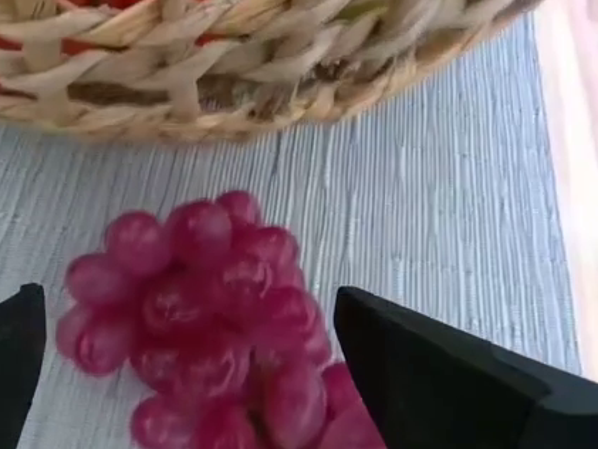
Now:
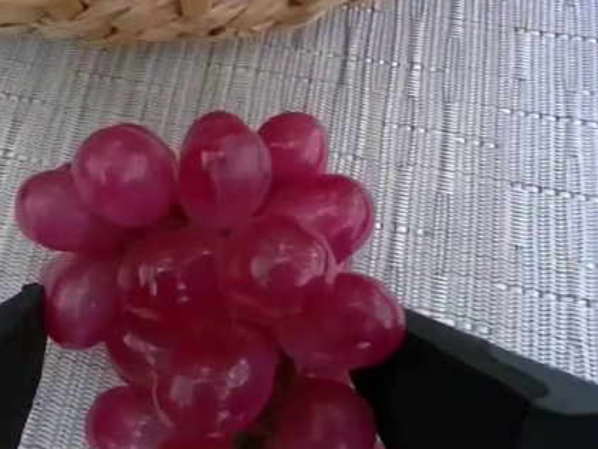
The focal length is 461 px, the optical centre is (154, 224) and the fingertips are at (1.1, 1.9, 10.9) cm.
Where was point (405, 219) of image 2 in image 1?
[319, 278]
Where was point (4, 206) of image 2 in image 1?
[14, 262]
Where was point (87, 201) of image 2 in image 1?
[118, 261]
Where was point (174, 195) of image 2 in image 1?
[173, 252]
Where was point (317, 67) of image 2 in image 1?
[256, 164]
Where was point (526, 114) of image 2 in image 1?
[402, 203]
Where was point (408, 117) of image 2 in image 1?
[321, 202]
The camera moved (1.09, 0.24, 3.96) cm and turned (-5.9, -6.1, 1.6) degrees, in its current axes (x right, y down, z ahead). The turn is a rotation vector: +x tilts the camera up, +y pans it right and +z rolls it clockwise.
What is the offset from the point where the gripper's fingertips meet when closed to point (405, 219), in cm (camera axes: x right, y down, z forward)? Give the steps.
Match in image 1: (319, 278)
Lens distortion: small
With the camera's turn undone = (319, 278) rotated by (5.9, 6.1, -1.6) degrees = (376, 226)
Parallax in x = 376 - 405 = -29 px
Pixels from centre = 376 - 154 = 222 px
Depth = (focal length × move right - pixels from centre × move ahead) / parallax = (461 × 1.09 - 222 × 3.96) / (-29) = (502.49 - 879.12) / (-29) = -376.63 / (-29) = 13.0 cm
Right of the camera = (x - centre x) × depth / focal length = (405 - 154) × 13.0 / 461 = 7.1 cm
Down from the camera = (y - centre y) × depth / focal length = (219 - 224) × 13.0 / 461 = -0.1 cm
Offset = (right, down, depth) - fingertips = (7.1, -0.1, 13.0) - (1.1, 1.9, 10.9) = (6.0, -2.0, 2.1) cm
Between the fingers? no
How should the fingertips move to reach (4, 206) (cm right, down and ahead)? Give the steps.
Match in image 1: (14, 262)
Lens distortion: small
With the camera's turn undone = (14, 262) rotated by (5.9, 6.1, -1.6) degrees = (67, 217)
Parallax in x = 67 - 4 = 63 px
Pixels from centre = 67 - 154 = -87 px
Depth = (focal length × move right - pixels from centre × move ahead) / parallax = (461 × 1.09 - (-87) × 3.96) / 63 = (502.49 - (-344.52)) / 63 = 847.01 / 63 = 13.4 cm
Right of the camera = (x - centre x) × depth / focal length = (4 - 154) × 13.4 / 461 = -4.4 cm
Down from the camera = (y - centre y) × depth / focal length = (206 - 224) × 13.4 / 461 = -0.5 cm
Offset = (right, down, depth) - fingertips = (-4.4, -0.5, 13.4) - (1.1, 1.9, 10.9) = (-5.5, -2.4, 2.5) cm
Between the fingers? no
